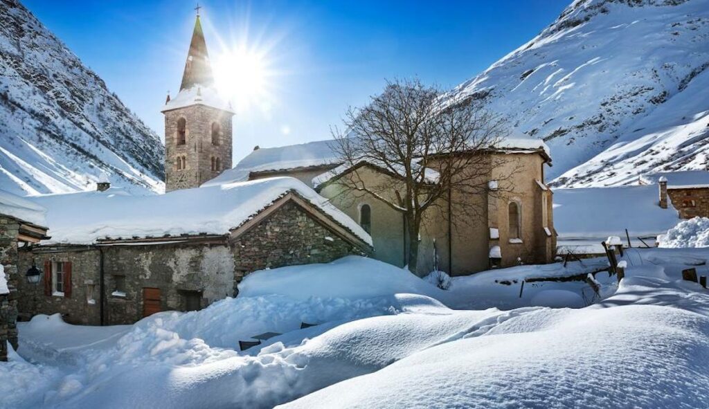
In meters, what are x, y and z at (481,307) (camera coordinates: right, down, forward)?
(4.10, 3.33, 15.73)

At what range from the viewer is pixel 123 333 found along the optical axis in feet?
42.4

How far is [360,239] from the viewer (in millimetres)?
17281

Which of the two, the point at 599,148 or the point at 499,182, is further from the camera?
the point at 599,148

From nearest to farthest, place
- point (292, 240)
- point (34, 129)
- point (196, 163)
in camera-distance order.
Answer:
point (292, 240) < point (196, 163) < point (34, 129)

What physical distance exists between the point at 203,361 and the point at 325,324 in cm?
239

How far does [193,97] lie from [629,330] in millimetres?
32035

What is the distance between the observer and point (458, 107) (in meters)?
22.3

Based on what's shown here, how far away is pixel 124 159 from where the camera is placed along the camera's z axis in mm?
79812

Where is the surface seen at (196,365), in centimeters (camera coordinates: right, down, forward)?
(-245, 251, 757)

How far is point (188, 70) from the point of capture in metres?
33.9

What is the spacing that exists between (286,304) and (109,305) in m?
6.39

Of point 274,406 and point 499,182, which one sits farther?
point 499,182

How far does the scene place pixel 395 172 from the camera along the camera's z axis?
20.0 metres

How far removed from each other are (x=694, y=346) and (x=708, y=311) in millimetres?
3625

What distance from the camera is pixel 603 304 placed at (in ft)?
28.1

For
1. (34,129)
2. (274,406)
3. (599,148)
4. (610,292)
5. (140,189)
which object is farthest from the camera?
(599,148)

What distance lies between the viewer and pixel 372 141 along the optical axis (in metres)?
20.5

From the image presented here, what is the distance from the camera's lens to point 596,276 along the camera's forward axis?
18188 mm

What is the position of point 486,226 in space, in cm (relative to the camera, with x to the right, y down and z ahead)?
(610, 103, 2256)

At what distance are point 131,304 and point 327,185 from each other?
398 inches

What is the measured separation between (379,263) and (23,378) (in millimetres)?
10433

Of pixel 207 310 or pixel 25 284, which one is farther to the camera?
pixel 25 284
